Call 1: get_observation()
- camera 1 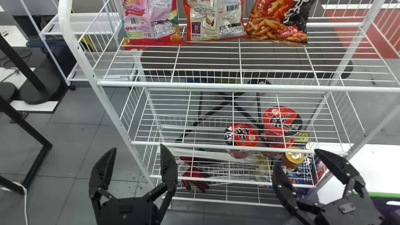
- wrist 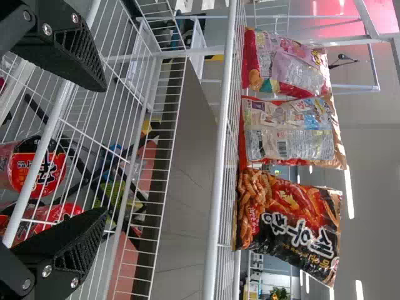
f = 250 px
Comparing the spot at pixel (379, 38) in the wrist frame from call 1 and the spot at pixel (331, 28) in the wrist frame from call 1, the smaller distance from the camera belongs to the spot at pixel (379, 38) in the wrist frame from call 1.
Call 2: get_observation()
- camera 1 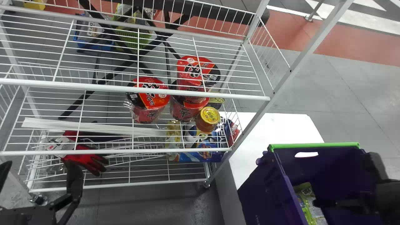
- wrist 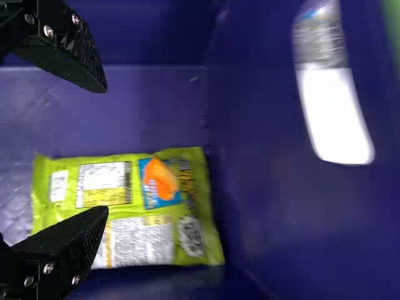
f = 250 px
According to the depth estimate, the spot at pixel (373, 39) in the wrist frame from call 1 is 23.3 in from the camera.
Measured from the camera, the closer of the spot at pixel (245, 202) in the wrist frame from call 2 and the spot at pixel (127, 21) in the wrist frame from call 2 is the spot at pixel (245, 202) in the wrist frame from call 2.
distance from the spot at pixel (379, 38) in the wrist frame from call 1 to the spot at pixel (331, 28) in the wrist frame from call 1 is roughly 55.4 in
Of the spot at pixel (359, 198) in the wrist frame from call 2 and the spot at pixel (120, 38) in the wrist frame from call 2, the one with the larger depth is the spot at pixel (120, 38) in the wrist frame from call 2.
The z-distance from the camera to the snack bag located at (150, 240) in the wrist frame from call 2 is 11.5 in.
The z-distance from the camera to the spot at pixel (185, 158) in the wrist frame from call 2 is 13.8 in.
